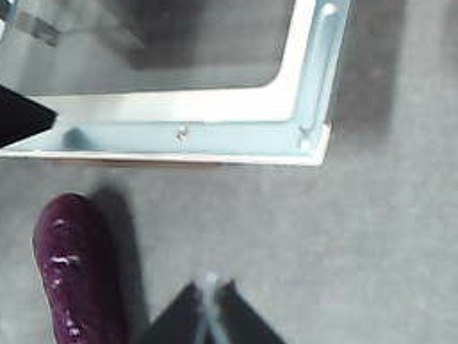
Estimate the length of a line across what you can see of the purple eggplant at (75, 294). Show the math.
Physical span ≈ 4.1 cm
Edge pixels: (49, 301), (118, 283)
Apparent span = √((118 - 49)² + (301 - 283)²) = 71 px
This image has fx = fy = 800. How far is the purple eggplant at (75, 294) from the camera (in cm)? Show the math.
Depth = focal length · physical span / apparent span = 800 · 4.1 / 71 = 46.2 cm
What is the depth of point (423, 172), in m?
0.410
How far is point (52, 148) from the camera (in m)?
0.487
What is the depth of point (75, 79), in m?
0.563
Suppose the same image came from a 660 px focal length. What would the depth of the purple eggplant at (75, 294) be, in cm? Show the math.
Depth = focal length · physical span / apparent span = 660 · 4.1 / 71 = 38.1 cm
